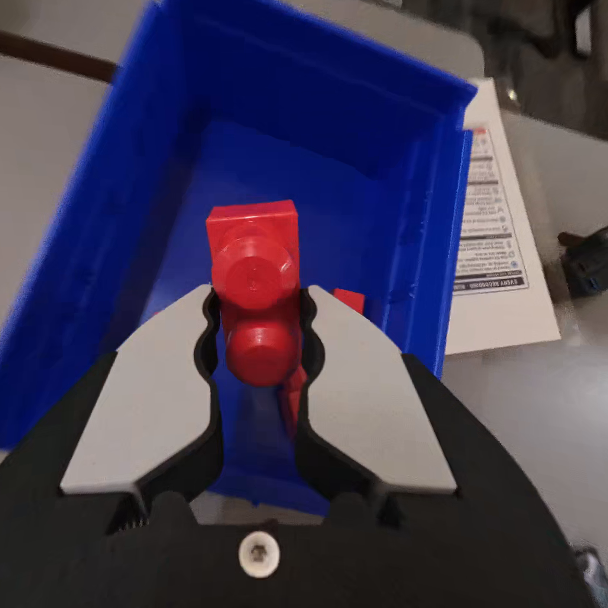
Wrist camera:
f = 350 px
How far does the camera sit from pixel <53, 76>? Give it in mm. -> ~264 mm
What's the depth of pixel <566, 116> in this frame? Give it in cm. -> ~162.7 cm
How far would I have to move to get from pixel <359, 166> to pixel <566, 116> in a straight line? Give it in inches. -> ~69.5 in
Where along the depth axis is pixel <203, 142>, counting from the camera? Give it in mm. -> ~293 mm
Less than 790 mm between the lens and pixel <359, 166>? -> yes
